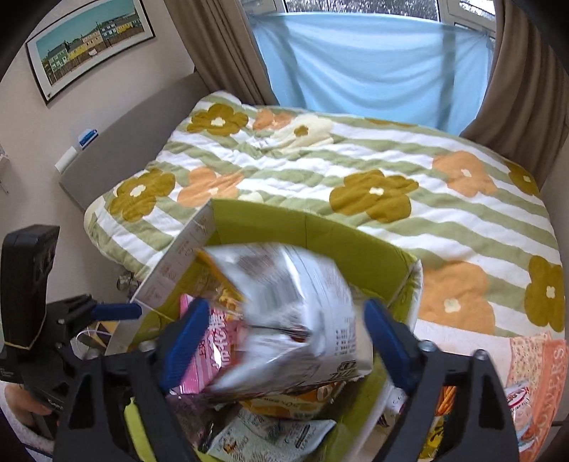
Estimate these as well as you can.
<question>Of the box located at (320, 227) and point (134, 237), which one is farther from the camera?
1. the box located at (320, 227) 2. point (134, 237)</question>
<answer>2.</answer>
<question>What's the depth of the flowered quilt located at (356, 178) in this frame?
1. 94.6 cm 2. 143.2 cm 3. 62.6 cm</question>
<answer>3.</answer>
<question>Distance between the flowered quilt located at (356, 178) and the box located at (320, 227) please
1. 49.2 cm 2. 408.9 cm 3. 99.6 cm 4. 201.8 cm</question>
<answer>1.</answer>
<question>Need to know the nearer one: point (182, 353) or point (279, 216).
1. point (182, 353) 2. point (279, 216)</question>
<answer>1.</answer>
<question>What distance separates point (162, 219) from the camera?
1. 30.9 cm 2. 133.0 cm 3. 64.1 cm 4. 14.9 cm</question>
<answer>3.</answer>
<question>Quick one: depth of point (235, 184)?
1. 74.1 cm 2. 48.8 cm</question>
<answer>1.</answer>
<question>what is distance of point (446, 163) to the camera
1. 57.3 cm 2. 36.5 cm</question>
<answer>1.</answer>
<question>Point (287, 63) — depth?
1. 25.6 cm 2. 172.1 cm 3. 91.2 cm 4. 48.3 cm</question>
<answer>3.</answer>
